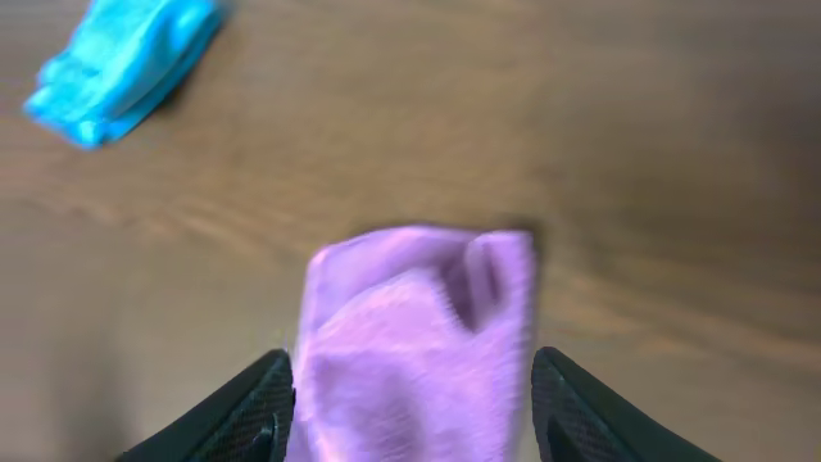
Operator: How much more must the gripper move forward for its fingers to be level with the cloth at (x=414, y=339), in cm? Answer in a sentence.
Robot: Along where the gripper points, the separation between its tips and the cloth at (x=414, y=339) is 12.9 cm.
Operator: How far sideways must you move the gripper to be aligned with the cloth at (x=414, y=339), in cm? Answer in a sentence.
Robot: Lining my fingers up with the cloth at (x=414, y=339) takes a sideways move of 0.4 cm to the right.
